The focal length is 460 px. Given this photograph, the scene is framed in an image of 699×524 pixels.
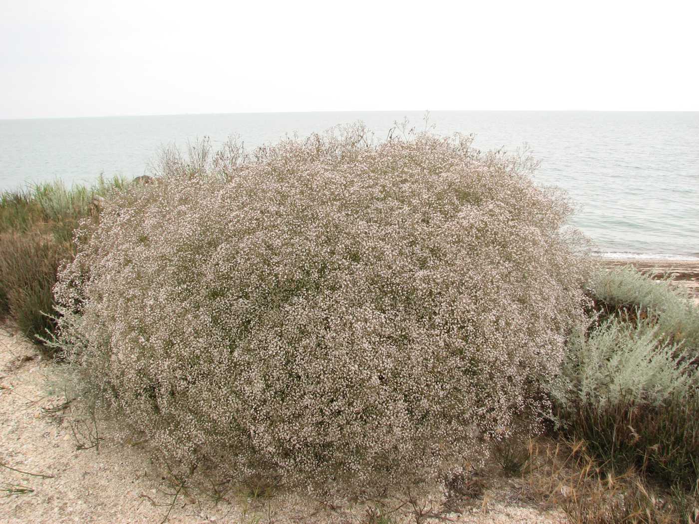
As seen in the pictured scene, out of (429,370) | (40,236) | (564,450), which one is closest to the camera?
(429,370)

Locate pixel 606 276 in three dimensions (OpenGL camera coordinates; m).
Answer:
(3.81, -0.21, -6.83)

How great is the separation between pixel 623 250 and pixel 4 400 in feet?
57.3

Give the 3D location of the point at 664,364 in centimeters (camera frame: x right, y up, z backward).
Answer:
(308, -100, -450)

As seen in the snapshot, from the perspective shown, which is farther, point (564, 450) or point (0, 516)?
point (564, 450)

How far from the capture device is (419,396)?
3.38m

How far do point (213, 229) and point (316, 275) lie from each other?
3.78 feet

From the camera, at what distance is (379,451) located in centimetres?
330

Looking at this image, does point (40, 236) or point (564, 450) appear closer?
point (564, 450)

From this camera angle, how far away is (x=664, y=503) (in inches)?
142

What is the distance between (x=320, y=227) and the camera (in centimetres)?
397

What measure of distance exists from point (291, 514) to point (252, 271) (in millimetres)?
1921

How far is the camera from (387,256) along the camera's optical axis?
3.71 metres

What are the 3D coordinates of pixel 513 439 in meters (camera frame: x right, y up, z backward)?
(1.53, -1.65, -4.29)

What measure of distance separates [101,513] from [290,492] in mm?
1479

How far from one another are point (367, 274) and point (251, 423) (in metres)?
1.44

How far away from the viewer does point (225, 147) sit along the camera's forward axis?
43.2 ft

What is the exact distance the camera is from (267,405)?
3.38m

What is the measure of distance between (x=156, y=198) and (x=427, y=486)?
4550mm

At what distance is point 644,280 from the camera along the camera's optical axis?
265 inches

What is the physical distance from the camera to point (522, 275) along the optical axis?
13.8 ft

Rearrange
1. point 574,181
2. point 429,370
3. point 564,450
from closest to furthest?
point 429,370
point 564,450
point 574,181

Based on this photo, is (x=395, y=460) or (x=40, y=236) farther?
(x=40, y=236)
